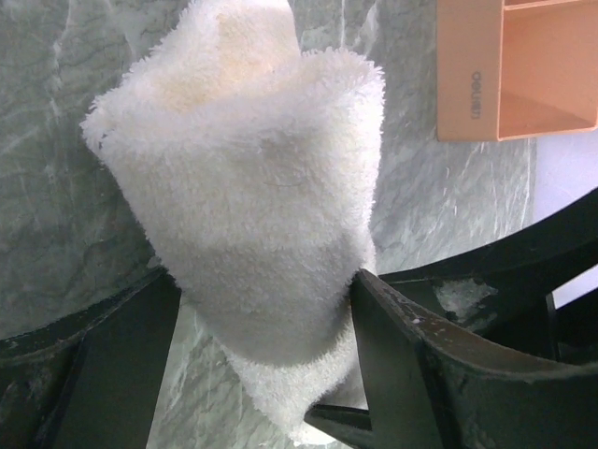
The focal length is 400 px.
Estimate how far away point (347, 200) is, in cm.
11.6
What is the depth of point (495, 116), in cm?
26.7
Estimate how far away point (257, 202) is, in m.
0.110
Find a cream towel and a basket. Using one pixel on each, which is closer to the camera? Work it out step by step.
Cream towel: pixel (233, 131), depth ≈ 10.2 cm
Basket: pixel (549, 63), depth ≈ 28.4 cm
Comparison: 10.2 < 28.4
Answer: cream towel
